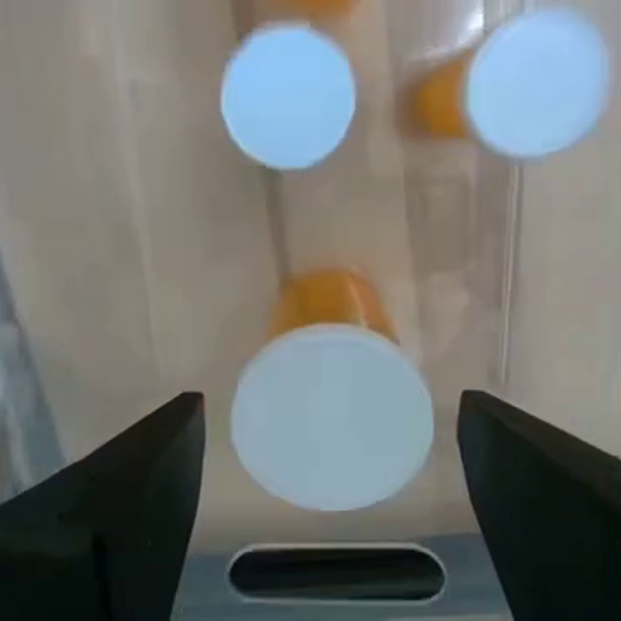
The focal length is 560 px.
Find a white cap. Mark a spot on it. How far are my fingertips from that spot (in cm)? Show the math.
Where the fingertips would meet: at (330, 409), depth ≈ 10.9 cm
White cap: at (332, 411), depth ≈ 12.6 cm
Forward = object depth − fingertip depth = 12.6 − 10.9 = 1.7 cm
Right of the fingertips ≈ 0.2 cm
Down from the fingertips ≈ 0.3 cm
Total distance = √(forward² + right² + down²) = √(1.7² + 0.2² + 0.3²) = 1.7 cm
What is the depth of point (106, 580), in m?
0.063
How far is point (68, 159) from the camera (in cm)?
18.4
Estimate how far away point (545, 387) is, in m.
0.196
